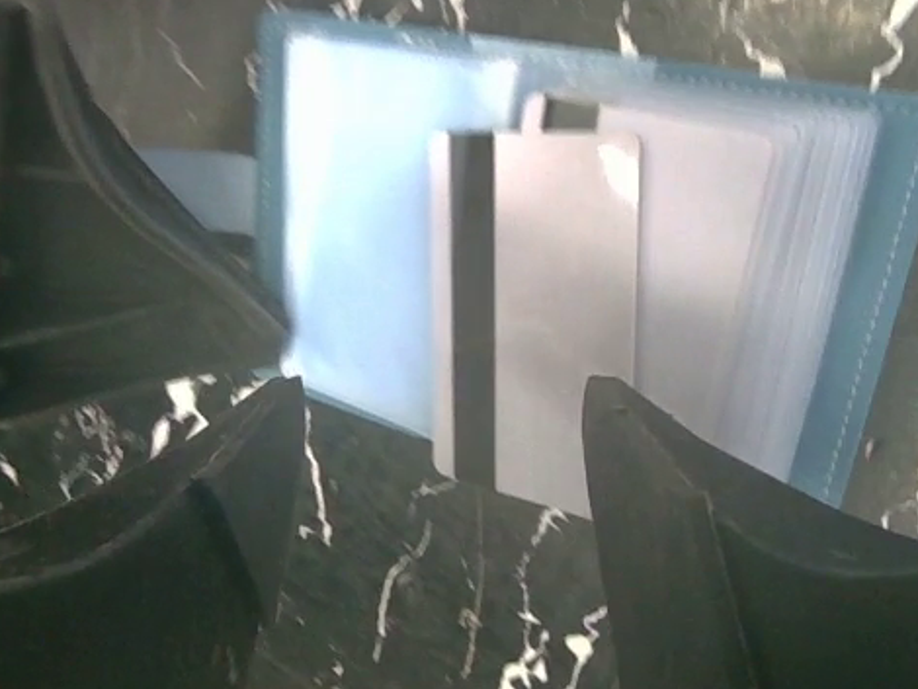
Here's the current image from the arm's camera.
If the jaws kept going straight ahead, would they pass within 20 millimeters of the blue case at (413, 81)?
yes
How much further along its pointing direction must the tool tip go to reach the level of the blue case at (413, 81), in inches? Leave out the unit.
3.3
